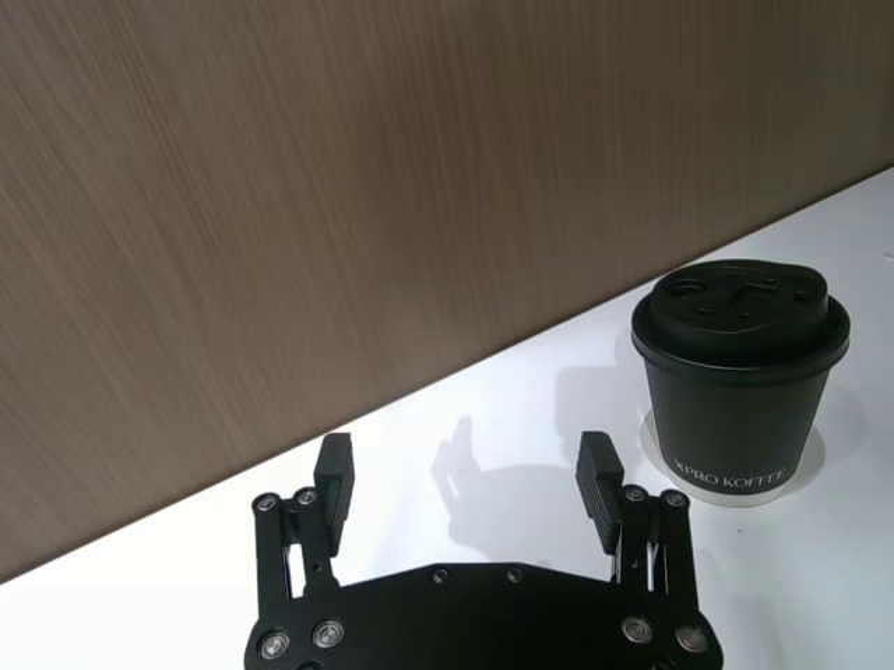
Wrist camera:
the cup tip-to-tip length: 11.6cm
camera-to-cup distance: 22.7cm
